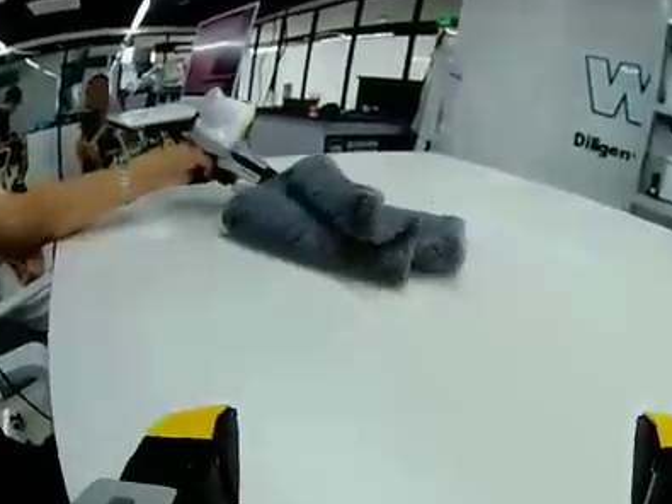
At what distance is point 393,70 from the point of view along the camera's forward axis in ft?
12.81

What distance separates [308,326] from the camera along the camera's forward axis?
28.0 cm

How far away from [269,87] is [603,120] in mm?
5337

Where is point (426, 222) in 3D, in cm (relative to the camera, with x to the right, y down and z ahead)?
(9.5, -3.2, 37.2)

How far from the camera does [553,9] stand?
1930 mm

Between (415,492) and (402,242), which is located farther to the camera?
(402,242)

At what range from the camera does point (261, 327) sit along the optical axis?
273 mm

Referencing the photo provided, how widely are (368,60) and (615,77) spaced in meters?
3.09

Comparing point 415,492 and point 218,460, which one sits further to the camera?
point 415,492

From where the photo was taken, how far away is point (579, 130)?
2109mm

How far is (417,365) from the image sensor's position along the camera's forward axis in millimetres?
239

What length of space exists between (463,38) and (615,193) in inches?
70.10

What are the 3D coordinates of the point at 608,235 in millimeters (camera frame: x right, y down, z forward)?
(526, -33, 557)

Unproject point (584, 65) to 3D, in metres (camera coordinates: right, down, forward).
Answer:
(1.744, -1.433, 1.933)

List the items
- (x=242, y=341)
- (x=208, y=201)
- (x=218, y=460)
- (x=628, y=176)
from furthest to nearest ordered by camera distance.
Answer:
(x=628, y=176)
(x=208, y=201)
(x=242, y=341)
(x=218, y=460)

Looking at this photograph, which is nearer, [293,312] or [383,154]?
[293,312]

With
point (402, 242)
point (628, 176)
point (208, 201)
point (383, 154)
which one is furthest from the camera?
point (628, 176)

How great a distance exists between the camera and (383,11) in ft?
12.47

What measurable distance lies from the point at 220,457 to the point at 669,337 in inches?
16.21

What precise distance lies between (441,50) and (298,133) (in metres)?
1.30

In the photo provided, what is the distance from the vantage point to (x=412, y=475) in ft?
0.52

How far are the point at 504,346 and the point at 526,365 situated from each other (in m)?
0.03

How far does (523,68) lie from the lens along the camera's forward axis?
7.437 ft
